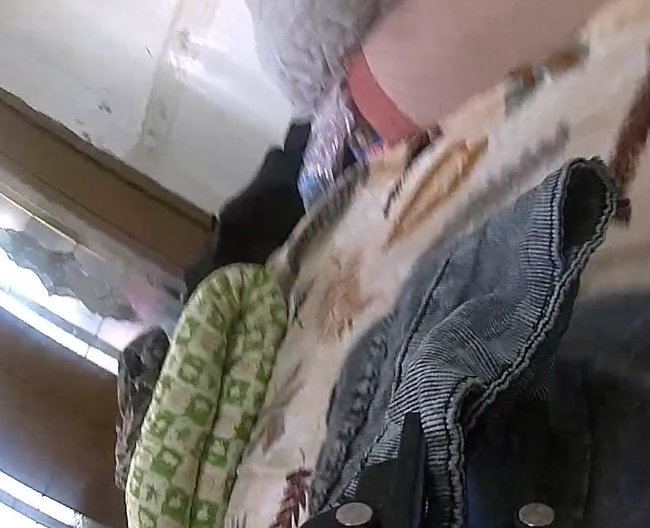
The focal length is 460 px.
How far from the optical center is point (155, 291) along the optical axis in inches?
53.06

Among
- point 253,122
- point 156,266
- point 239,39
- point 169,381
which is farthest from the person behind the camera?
point 156,266

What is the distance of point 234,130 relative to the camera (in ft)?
4.090

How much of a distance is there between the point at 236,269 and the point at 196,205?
32.17 inches

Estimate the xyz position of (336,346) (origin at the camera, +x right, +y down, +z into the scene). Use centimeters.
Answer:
(1.3, 9.5, 52.3)

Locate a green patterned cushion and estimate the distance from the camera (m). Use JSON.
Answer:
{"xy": [208, 406], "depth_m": 0.631}

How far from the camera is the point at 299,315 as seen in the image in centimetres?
69.7

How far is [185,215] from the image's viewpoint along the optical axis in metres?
1.451

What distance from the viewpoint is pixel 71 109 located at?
4.466 ft

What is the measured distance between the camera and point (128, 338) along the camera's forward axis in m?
1.265

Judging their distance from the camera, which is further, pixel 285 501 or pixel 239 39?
pixel 239 39

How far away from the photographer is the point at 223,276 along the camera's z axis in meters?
0.721

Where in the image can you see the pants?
(505, 318)

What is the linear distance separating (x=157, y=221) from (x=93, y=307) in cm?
34.0

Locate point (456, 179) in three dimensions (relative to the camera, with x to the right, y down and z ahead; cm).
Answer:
(14.1, -9.4, 48.1)

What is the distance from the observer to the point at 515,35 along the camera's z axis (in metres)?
0.451

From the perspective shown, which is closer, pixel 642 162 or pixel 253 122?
pixel 642 162

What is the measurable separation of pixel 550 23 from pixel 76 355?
4.300 ft

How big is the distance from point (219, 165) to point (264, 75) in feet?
1.353
